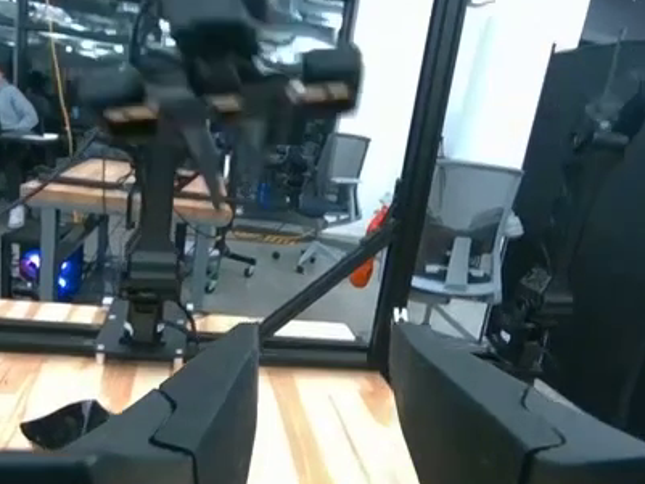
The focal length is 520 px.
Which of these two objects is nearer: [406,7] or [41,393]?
[41,393]

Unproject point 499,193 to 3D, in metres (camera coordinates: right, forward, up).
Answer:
(0.782, 2.401, 0.213)

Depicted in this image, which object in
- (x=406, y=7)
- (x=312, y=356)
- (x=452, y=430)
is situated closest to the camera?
(x=452, y=430)

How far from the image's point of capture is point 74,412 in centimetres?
52.8

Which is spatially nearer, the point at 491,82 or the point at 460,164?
the point at 460,164

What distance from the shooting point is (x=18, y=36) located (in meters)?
3.72

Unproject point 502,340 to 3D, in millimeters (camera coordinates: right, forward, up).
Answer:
(299, 891, -164)

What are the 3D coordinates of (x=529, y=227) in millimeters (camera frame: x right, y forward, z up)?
(1064, 2788, 73)

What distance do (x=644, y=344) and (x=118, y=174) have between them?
2.23 metres

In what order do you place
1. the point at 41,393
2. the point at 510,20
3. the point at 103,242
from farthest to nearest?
the point at 510,20 > the point at 103,242 > the point at 41,393

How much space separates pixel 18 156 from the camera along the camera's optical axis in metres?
3.73

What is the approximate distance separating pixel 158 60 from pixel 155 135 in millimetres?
53

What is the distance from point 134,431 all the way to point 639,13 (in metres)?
4.33

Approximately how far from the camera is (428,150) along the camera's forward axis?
2.407 feet

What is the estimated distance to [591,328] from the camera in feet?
7.75

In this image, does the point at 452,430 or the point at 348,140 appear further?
the point at 348,140

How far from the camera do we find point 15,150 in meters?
3.71

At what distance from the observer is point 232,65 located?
343mm

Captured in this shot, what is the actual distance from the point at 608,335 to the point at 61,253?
2.38 metres

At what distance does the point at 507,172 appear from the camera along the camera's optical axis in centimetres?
238.5

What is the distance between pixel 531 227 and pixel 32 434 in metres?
2.67

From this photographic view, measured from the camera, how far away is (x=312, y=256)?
4.00m

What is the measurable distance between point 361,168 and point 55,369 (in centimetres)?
331.5
